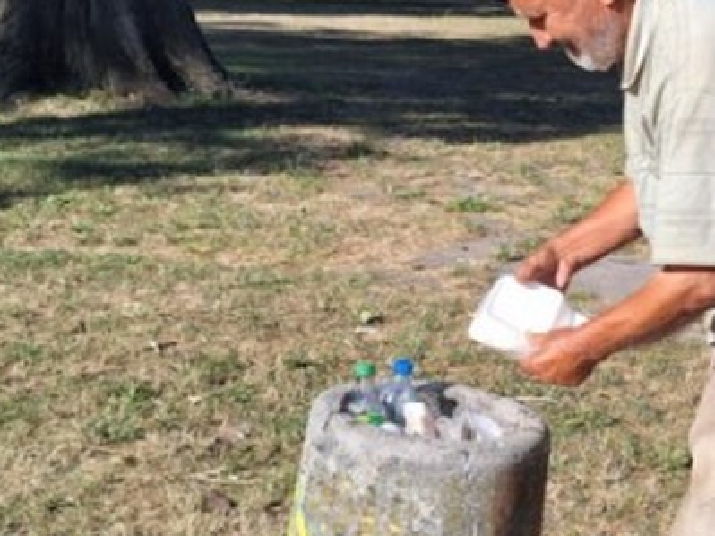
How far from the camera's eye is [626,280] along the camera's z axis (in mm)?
6694

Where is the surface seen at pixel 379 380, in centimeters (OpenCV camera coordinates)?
(5, 23, 278)

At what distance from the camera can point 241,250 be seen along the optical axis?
7.01 metres

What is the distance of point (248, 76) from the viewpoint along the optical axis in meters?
14.4

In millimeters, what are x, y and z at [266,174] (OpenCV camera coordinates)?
(-578, -597, 8991)

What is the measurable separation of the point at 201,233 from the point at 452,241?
1.33 metres

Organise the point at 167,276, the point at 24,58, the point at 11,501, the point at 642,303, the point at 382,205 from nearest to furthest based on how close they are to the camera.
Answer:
the point at 642,303, the point at 11,501, the point at 167,276, the point at 382,205, the point at 24,58

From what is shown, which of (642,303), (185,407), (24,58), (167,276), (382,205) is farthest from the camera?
(24,58)

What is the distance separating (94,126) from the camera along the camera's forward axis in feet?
34.8

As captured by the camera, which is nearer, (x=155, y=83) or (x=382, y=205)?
(x=382, y=205)

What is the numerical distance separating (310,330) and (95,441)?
1.41m

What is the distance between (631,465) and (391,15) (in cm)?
2525

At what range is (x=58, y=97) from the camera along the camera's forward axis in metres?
11.7

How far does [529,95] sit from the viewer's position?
1462cm

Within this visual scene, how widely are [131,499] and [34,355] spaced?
1312 millimetres

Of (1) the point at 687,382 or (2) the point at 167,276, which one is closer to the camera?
(1) the point at 687,382

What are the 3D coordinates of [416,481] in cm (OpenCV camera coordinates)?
(11, 38, 241)

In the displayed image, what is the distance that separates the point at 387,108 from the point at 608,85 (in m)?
4.62

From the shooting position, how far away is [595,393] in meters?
4.98

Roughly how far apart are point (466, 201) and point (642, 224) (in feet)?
19.4

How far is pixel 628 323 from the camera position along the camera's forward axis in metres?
2.25

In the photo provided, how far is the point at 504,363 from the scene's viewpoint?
5.33 m

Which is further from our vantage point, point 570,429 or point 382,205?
point 382,205
